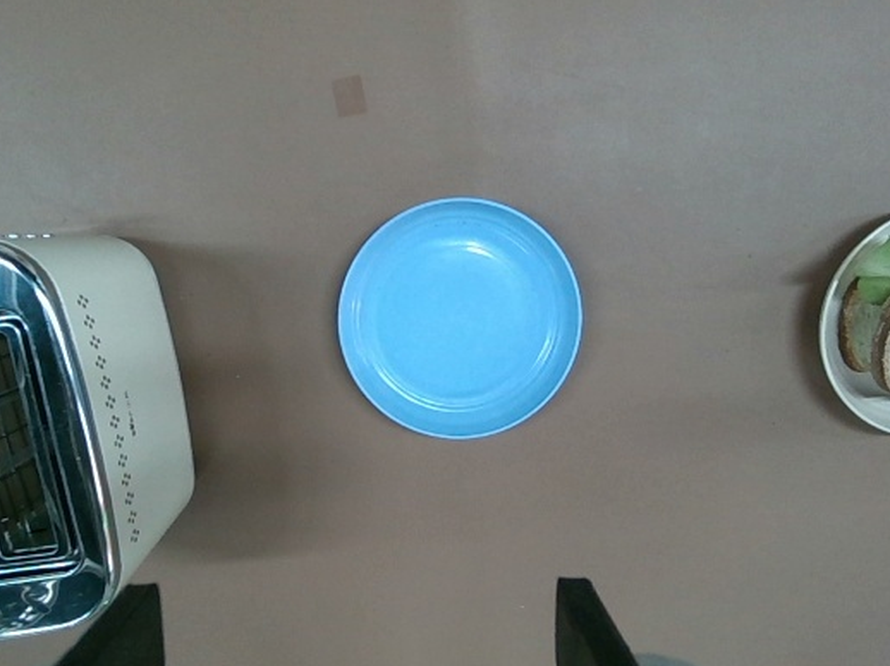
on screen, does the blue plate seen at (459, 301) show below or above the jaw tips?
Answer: above
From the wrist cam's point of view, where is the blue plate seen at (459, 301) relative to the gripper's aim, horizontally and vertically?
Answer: 2.1 inches right, 2.5 inches up
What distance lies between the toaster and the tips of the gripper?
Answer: about 13.5 inches
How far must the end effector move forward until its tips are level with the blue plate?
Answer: about 15.5 inches
